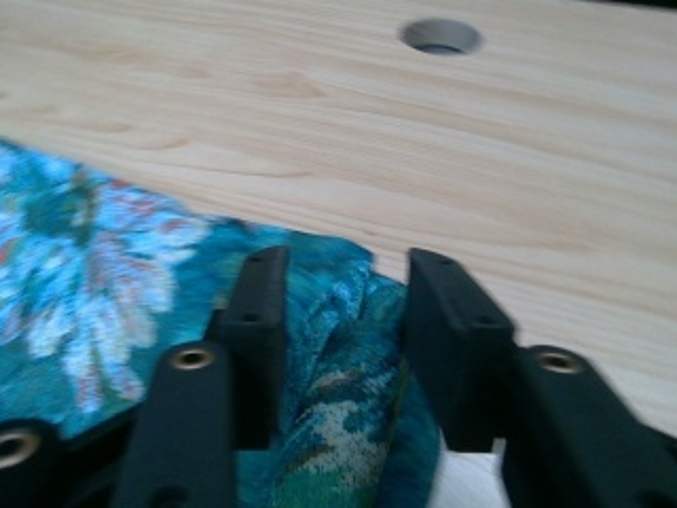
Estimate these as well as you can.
The spot at (9, 142) lies at roughly 0.21 m from the camera.
From where the picture was taken, the spot at (606, 212) is about 0.19 m away.
Of the two, the spot at (639, 87) and the spot at (648, 331), the one nearest the camera is the spot at (648, 331).
The spot at (403, 92) lies at roughly 0.25 m from the camera.
Taking depth into account, the spot at (606, 212) and the spot at (648, 331) are 0.06 m apart.
Of the spot at (608, 229) and the spot at (276, 382), the one sitting further away is the spot at (608, 229).
